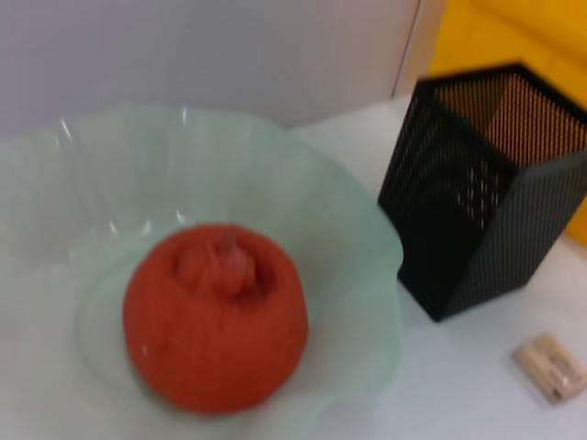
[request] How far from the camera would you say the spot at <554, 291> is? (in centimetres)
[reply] 33.5cm
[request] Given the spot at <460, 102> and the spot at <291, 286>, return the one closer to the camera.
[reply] The spot at <291, 286>
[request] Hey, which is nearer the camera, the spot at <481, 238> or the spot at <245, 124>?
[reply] The spot at <481, 238>
